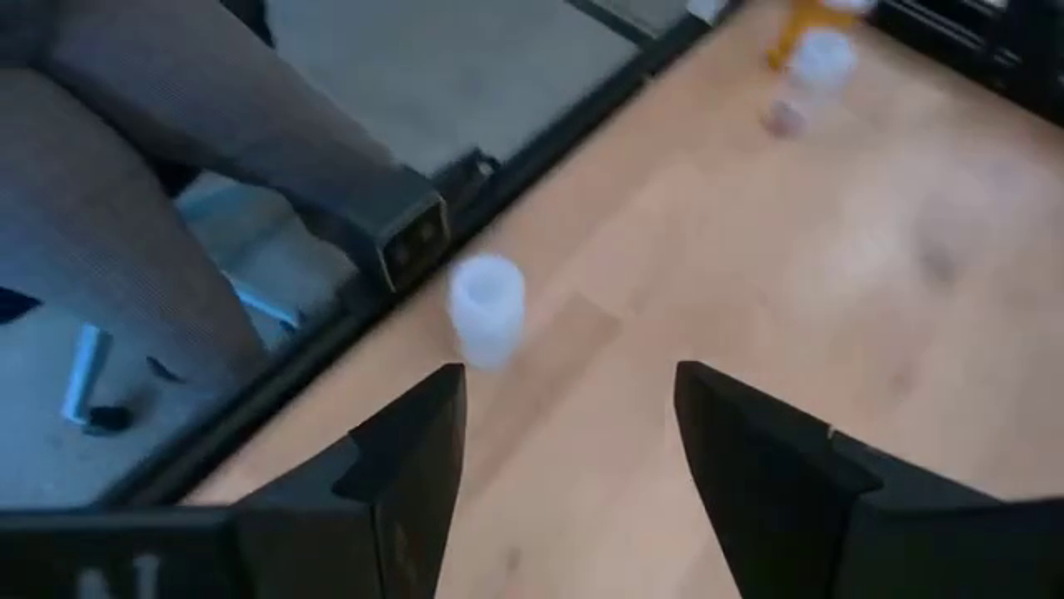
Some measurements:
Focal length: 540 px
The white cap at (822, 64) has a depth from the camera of 33.3 centimetres.
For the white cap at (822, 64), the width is 3.7 centimetres.
